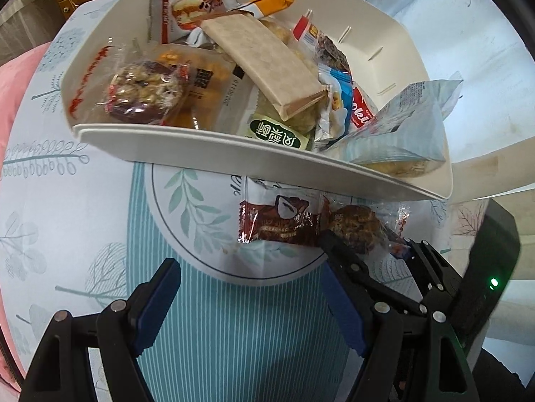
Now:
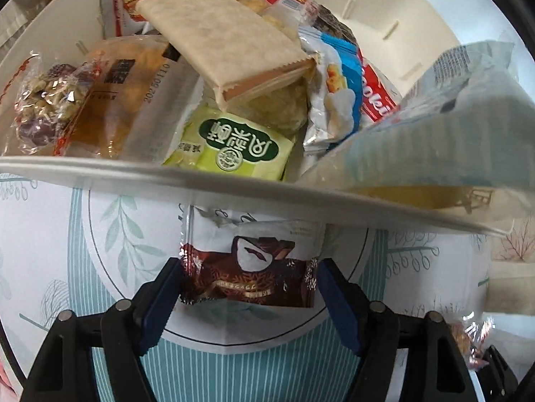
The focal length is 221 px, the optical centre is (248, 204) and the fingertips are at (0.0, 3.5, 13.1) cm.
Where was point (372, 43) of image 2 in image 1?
[359, 63]
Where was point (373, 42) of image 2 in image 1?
[360, 62]
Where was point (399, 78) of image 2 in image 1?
[377, 93]
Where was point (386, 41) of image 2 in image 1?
[370, 61]
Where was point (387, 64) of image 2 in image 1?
[369, 81]
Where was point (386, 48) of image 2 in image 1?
[369, 68]
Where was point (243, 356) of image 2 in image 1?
[274, 287]
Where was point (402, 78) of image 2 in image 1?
[379, 93]
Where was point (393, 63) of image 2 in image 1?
[374, 81]
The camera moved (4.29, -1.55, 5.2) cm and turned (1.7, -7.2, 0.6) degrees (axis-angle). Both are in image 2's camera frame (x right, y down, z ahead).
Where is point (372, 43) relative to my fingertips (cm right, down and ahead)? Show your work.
In image 1: (359, 63)
Lens distortion: too large to triangulate
Estimated depth ~ 14.5 cm
Right of the camera ~ 12.1 cm
Down from the camera ~ -15.7 cm
From the fingertips = (right, down, depth) - fingertips = (12.1, -15.7, 14.5) - (0.0, 3.5, 13.1) = (12.1, -19.2, 1.4) cm
Between the fingers? no
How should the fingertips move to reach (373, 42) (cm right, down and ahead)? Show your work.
In image 1: (360, 62)
Lens distortion: too large to triangulate
Estimated depth ~ 14.6 cm
Right of the camera ~ 12.3 cm
Down from the camera ~ -16.0 cm
From the fingertips = (right, down, depth) - fingertips = (12.3, -16.0, 14.6) - (0.0, 3.5, 13.1) = (12.3, -19.5, 1.5) cm
Between the fingers? no
